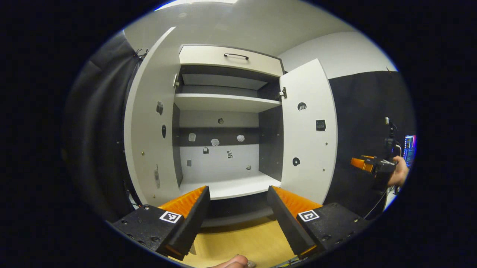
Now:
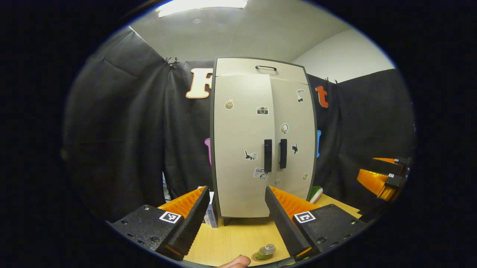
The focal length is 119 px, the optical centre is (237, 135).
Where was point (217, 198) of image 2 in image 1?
hidden
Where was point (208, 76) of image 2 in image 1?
hidden
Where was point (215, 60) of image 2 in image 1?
[181, 47]
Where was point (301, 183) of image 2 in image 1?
hidden
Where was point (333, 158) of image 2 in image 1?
hidden
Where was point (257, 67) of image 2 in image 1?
[226, 54]
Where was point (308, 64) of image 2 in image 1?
[286, 64]
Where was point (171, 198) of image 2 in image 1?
[136, 202]
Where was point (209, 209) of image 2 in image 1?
hidden
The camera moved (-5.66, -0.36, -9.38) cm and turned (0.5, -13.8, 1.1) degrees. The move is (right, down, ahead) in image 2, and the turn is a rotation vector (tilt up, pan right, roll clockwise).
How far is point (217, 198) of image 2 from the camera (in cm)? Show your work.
In image 1: hidden, so can't triangulate
Depth by eye ≈ 47.7 cm
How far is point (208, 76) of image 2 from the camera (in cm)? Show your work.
In image 1: hidden, so can't triangulate
Depth by eye ≈ 78.6 cm
